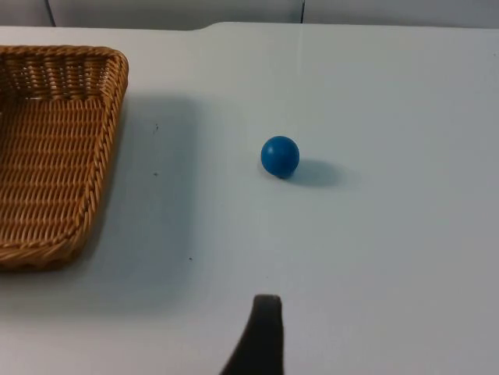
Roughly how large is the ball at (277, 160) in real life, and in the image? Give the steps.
Real size ≈ 4.2 cm
Opposite edges: (271, 173), (289, 138)
Apparent size = √((289 − 271)² + (173 − 138)²) = 39 px
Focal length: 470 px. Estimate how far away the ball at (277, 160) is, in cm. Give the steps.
Distance = focal length × real size / apparent size = 470 × 4.2 / 39 = 50.6 cm
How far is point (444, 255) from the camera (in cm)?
47.0
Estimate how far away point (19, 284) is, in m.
0.440
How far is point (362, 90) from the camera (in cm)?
64.4
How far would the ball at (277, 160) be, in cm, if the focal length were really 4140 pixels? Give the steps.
Distance = focal length × real size / apparent size = 4140 × 4.2 / 39 = 445.8 cm
